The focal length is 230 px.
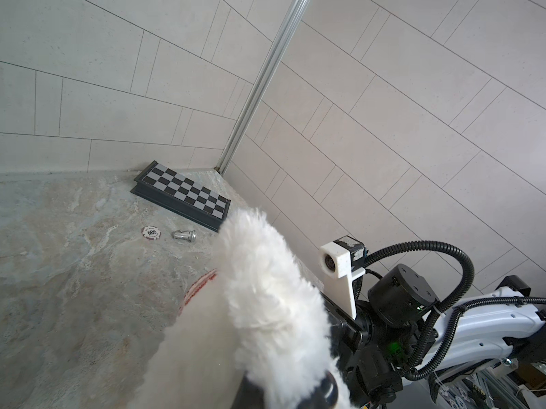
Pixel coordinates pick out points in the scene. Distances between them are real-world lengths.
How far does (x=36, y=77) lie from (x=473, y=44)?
929mm

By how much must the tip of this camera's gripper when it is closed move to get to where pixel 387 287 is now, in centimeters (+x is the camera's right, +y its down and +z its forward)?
(15.1, 4.8, 20.4)

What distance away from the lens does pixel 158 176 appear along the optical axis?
25.44 inches

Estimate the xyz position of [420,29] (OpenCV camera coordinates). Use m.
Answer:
(0.383, -0.422, 0.609)

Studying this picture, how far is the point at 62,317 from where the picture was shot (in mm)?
343

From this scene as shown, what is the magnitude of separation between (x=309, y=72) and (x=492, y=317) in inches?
29.08

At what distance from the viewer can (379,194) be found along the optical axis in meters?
0.708

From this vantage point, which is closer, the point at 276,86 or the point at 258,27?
the point at 258,27

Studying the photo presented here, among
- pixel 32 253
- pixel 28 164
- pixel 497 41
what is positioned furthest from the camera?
pixel 497 41

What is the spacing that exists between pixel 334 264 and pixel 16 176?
0.631 m

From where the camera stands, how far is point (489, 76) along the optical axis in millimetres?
556

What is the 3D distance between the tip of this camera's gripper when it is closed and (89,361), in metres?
0.384

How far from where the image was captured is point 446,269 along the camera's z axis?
641 mm

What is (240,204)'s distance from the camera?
33.41 inches

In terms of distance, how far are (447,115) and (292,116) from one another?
451mm

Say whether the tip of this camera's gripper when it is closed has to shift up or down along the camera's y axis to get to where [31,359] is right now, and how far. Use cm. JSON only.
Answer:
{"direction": "down", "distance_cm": 13.4}

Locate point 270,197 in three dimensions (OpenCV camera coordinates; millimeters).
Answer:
(-11, -20, 903)

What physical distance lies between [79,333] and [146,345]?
9.6cm

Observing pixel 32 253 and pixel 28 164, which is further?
pixel 28 164

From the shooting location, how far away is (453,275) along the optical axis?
635mm

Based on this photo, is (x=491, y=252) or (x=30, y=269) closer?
(x=30, y=269)

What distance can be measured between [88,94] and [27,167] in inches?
7.66

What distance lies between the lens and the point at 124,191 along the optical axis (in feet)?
1.944

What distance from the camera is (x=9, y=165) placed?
1.565 ft

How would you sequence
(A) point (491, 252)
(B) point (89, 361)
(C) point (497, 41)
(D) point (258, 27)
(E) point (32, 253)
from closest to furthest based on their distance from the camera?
(B) point (89, 361), (E) point (32, 253), (C) point (497, 41), (A) point (491, 252), (D) point (258, 27)

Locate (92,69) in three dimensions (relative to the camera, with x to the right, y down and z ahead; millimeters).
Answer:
(-362, -253, 483)

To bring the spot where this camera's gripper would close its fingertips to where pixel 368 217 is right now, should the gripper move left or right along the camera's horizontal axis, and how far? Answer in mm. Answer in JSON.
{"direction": "right", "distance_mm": 307}
